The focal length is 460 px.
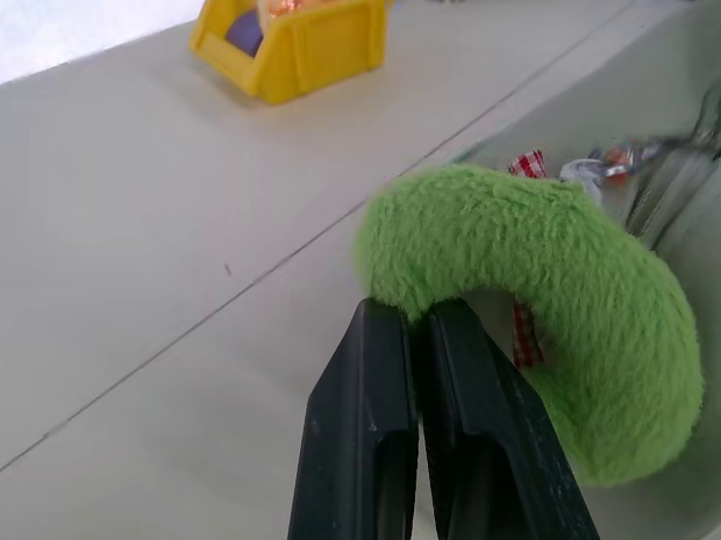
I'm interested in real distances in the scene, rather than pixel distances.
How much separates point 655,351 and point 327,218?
266 mm

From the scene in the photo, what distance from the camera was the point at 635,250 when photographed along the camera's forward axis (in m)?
0.075

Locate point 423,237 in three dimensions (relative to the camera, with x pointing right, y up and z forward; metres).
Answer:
(0.011, 0.006, 0.081)

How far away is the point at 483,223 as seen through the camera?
0.080 meters

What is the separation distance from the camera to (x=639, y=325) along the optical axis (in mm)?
74

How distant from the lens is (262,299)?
0.277 m

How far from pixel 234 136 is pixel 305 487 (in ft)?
1.242

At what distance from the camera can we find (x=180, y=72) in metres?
0.473

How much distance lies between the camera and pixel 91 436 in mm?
221

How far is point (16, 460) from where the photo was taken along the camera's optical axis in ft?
0.700

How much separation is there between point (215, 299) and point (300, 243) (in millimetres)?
67

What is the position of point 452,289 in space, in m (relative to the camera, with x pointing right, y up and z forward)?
(0.016, -0.004, 0.082)

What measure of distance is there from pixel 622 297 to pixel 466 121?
370 millimetres

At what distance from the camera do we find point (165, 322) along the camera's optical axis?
0.870 ft

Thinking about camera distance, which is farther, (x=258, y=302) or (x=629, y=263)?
(x=258, y=302)

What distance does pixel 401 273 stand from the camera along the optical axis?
8.1 cm

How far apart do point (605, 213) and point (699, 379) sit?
0.102 ft

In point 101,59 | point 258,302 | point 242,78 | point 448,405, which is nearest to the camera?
point 448,405

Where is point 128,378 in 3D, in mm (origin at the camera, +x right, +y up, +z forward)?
(-122, -57, 241)

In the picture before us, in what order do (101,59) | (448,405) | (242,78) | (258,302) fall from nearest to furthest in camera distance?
(448,405)
(258,302)
(242,78)
(101,59)

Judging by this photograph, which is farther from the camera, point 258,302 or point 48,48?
point 48,48

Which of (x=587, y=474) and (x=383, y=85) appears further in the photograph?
(x=383, y=85)

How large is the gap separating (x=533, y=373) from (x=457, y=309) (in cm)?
2.3
